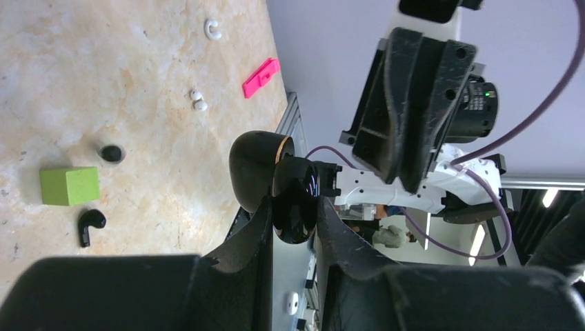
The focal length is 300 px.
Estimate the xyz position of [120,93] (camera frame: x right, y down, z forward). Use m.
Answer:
(-0.166, -0.068, 0.277)

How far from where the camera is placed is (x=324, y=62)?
2.409ft

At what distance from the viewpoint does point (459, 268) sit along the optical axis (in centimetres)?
3.4

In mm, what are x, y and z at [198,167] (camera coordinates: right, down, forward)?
(-133, 3, 399)

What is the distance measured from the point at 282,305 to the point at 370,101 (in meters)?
0.648

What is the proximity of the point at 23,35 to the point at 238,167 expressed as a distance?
0.192m

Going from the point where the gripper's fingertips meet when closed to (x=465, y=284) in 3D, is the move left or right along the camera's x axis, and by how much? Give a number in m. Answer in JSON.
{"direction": "right", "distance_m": 0.019}

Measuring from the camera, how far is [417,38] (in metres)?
0.211

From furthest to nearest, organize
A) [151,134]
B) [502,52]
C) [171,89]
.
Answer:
1. [502,52]
2. [171,89]
3. [151,134]

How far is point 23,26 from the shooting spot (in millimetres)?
202

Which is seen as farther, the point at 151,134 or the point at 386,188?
the point at 386,188

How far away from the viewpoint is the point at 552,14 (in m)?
0.562

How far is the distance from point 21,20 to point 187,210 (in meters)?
0.241

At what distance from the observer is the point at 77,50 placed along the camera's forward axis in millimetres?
237

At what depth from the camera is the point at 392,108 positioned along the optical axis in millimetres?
190

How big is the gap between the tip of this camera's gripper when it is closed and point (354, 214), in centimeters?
109.4

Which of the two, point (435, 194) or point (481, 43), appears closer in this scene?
point (435, 194)

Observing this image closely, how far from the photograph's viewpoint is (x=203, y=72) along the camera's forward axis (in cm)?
40.7

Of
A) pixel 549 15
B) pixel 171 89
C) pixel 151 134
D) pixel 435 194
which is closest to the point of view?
pixel 151 134

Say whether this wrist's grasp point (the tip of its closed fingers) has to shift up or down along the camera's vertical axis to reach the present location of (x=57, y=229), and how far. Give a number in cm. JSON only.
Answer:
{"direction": "down", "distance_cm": 2.9}

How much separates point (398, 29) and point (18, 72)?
26.4cm

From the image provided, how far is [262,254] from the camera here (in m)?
0.085

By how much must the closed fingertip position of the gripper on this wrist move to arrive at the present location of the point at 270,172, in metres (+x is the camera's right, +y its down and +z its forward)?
(-0.012, -0.016, -0.013)

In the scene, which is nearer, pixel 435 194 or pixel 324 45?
pixel 435 194

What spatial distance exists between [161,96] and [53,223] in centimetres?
16.4

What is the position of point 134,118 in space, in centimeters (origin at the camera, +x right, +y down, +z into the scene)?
(-16.1, -4.6, 29.3)

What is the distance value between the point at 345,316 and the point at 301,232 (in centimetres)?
6.7
